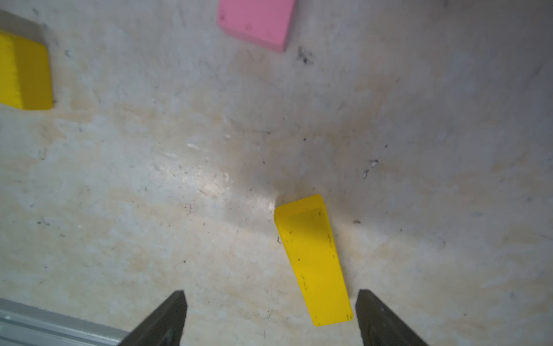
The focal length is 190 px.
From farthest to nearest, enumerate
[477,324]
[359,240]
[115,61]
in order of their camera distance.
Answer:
[477,324] → [359,240] → [115,61]

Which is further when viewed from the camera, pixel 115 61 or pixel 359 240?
pixel 359 240

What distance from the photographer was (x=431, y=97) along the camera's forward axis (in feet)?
0.31

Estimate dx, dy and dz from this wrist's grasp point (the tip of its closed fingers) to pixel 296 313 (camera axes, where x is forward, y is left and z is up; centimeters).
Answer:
(6.0, -1.8, -4.8)

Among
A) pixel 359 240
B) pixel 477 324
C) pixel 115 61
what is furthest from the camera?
pixel 477 324

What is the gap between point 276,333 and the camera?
0.544 ft

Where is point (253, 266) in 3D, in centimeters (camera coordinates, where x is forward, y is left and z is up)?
(13.9, 1.4, -5.7)

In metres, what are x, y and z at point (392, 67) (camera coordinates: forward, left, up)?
(0.091, -0.056, 0.050)

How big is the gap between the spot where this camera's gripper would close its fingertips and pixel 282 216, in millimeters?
35

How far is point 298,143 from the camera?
0.11 meters

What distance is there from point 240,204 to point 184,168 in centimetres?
3.8

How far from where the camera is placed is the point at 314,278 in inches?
4.81

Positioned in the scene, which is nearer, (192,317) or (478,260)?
(478,260)

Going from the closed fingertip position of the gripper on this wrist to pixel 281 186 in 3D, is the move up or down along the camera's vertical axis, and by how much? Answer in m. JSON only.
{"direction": "up", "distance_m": 0.048}

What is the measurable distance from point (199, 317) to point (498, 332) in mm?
243

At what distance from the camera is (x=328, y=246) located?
113 mm

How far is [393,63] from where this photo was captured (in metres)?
0.09

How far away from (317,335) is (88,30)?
0.24 metres

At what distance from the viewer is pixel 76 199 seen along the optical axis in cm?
12.5

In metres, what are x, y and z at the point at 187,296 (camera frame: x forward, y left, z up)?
(0.154, 0.068, -0.086)

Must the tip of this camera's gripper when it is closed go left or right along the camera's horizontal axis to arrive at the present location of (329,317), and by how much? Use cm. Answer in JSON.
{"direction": "right", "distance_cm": 3.8}

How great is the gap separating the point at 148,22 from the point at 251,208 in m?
0.10

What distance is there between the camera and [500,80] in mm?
91

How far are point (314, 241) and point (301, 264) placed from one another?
1.8 cm

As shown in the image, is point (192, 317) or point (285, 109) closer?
point (285, 109)

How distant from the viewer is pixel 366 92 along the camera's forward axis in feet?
0.31
